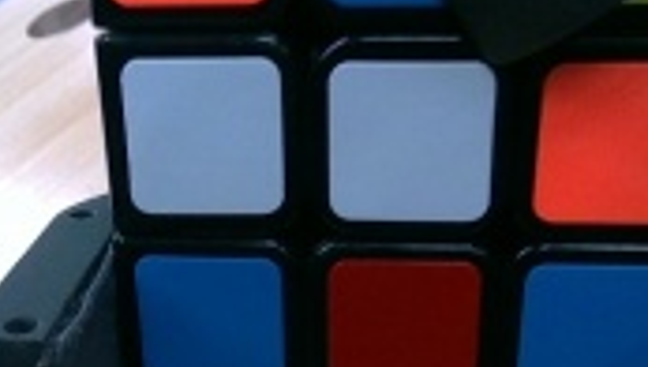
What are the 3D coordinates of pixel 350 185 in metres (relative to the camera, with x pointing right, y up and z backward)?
(0.003, 0.000, -0.080)

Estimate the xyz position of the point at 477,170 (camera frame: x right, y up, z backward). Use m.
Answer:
(0.015, 0.001, -0.078)

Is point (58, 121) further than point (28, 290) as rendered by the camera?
Yes

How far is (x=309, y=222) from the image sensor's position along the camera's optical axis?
8.3 cm

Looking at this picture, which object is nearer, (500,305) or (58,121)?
(500,305)

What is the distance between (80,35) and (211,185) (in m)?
0.39

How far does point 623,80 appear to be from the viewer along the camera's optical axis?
2.95 inches

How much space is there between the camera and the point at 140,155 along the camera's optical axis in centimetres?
8.2

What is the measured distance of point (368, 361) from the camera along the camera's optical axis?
0.280ft

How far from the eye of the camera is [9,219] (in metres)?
0.32

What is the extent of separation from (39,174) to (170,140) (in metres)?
0.27

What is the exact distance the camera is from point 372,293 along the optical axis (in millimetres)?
82

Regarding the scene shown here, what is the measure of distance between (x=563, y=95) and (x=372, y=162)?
0.02m

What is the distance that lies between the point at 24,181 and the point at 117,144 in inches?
10.80

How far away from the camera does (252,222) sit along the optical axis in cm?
8.3

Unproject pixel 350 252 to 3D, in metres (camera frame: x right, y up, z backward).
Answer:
(0.003, -0.007, -0.082)

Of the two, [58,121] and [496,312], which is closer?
[496,312]

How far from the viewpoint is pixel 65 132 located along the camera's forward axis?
0.36 metres

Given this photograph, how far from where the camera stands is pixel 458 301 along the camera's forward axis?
0.08 m
